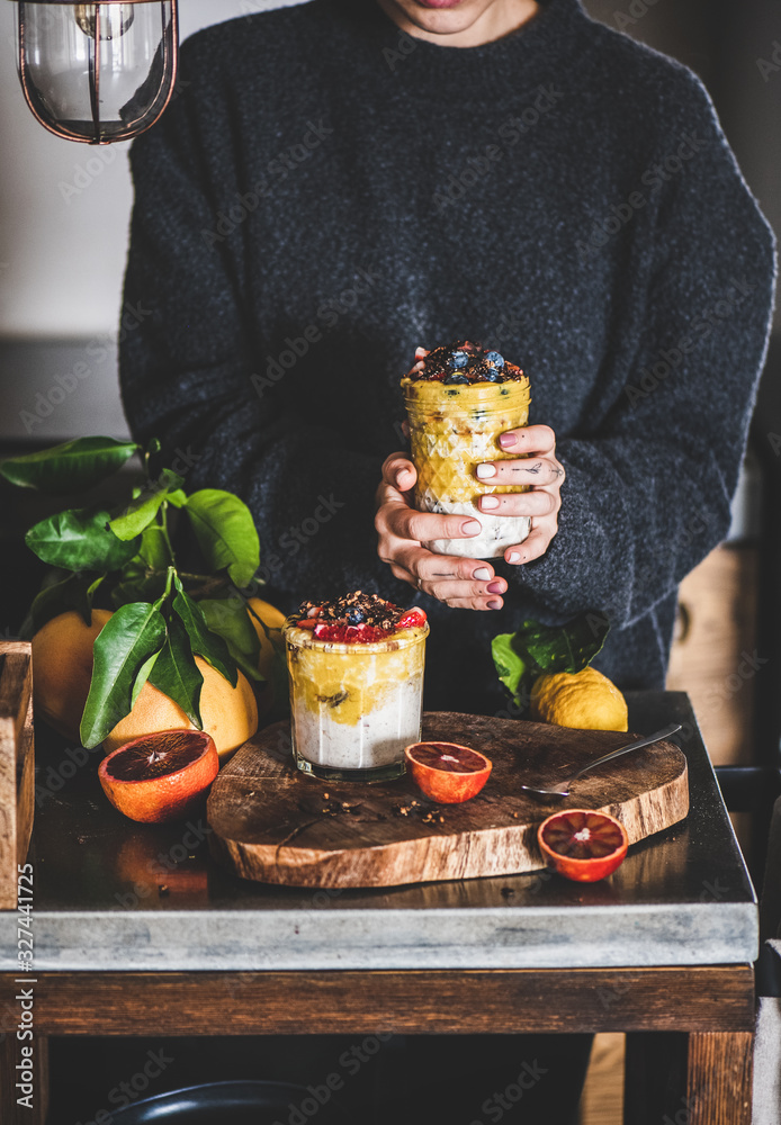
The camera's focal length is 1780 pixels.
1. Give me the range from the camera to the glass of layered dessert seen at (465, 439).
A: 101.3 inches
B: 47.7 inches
B
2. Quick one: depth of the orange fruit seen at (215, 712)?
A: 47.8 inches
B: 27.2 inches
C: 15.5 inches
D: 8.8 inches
A
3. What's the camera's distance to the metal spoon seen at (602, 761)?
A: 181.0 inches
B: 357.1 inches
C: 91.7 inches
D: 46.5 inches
D
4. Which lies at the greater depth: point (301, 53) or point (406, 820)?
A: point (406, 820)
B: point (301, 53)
B
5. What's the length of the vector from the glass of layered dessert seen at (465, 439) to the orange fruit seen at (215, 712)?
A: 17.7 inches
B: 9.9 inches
B
